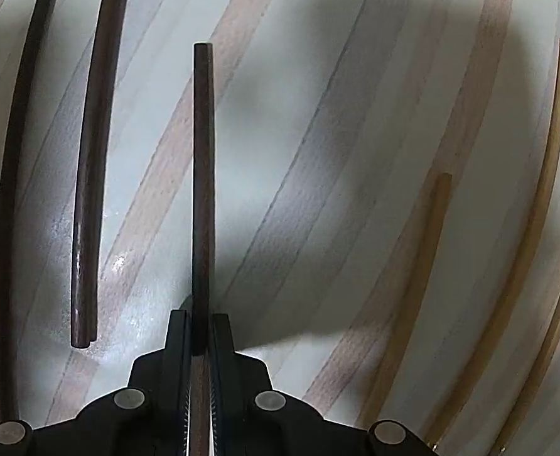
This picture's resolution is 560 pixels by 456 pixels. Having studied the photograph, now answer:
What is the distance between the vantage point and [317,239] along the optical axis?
14.2 cm

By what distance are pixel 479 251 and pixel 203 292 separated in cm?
11.5

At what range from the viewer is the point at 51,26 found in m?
0.11

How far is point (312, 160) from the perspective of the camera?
5.35 inches

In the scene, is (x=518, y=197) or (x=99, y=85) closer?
(x=99, y=85)

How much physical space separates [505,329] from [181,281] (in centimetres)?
14.9

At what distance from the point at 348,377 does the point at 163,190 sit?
0.11 metres

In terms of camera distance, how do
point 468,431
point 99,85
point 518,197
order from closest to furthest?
point 99,85 → point 518,197 → point 468,431

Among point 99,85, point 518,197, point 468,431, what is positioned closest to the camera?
point 99,85

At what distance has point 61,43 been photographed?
0.382 feet

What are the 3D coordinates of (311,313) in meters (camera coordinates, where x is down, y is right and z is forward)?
(0.033, 0.013, 0.147)

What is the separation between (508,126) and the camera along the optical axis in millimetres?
140

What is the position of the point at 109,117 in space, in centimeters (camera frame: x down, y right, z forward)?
(-4.0, -5.9, 12.4)

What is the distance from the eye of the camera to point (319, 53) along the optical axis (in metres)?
0.13

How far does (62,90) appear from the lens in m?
0.12

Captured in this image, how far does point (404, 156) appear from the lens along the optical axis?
0.456 feet

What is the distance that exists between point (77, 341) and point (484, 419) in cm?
20.5

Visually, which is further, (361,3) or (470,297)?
(470,297)

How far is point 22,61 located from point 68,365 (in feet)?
0.42

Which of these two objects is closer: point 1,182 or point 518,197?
point 1,182

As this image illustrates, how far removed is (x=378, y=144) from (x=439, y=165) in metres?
0.03

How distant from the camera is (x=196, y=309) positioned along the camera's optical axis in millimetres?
134

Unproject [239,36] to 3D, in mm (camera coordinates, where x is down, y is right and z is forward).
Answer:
(-67, -12, 124)
